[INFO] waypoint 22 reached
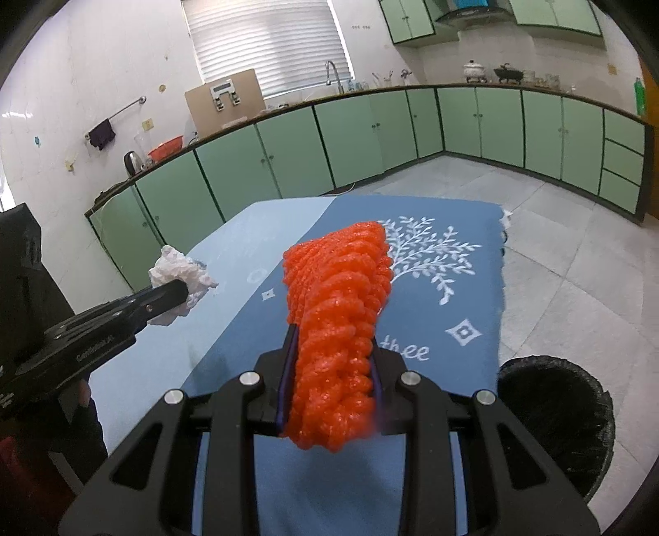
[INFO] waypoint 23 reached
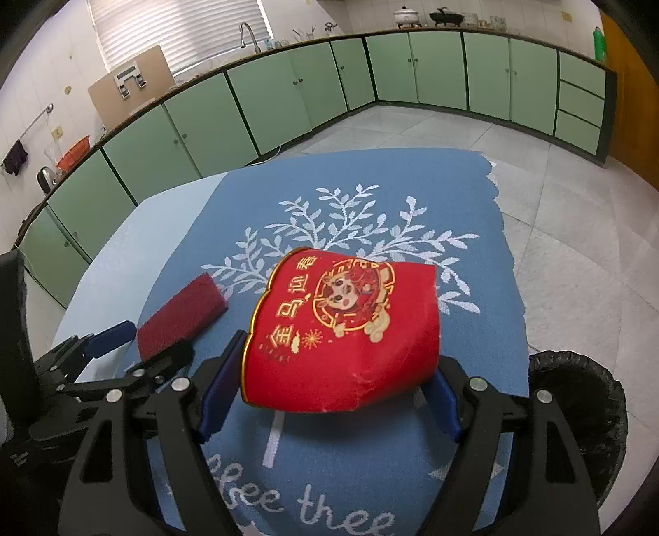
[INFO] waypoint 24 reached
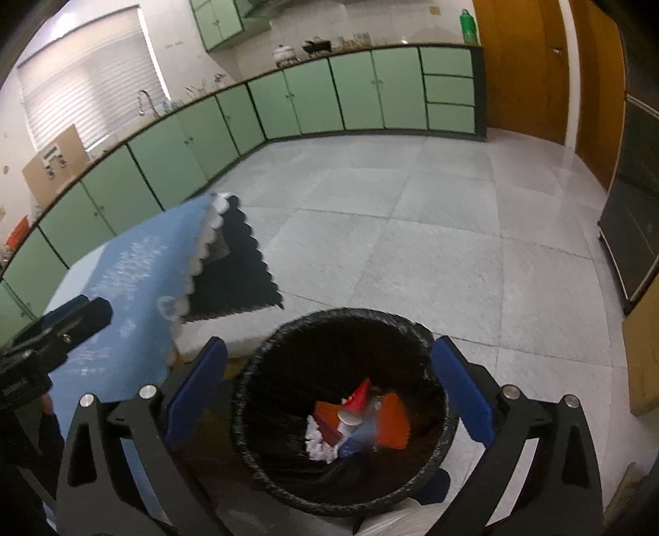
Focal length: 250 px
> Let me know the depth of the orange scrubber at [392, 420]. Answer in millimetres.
~413 mm
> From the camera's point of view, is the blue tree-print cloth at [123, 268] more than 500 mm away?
no
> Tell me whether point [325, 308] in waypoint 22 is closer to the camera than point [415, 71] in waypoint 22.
yes
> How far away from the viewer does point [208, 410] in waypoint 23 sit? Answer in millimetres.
~66 mm
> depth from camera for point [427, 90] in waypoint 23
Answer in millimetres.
~1597 mm
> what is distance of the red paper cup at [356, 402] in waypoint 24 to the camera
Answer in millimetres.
~477 mm
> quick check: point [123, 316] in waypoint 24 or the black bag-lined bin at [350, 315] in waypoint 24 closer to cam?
point [123, 316] in waypoint 24
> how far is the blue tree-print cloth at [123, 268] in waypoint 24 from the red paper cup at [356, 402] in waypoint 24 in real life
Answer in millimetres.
~513 mm
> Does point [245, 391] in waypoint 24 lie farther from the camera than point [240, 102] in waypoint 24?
no
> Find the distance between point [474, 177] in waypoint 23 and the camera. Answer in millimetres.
~195 mm
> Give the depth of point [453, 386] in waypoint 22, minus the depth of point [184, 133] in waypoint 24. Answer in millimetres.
-1383 mm
